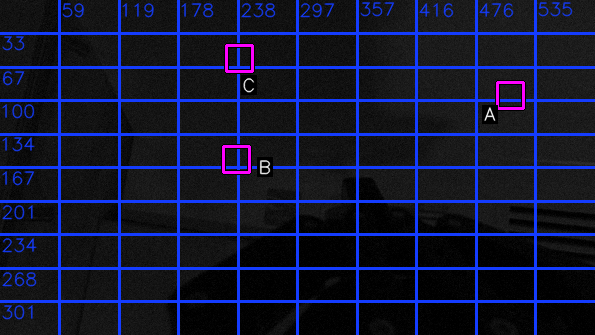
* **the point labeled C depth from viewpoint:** 0.16 m
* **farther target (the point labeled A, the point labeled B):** the point labeled B
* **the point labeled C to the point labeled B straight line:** 0.08 m
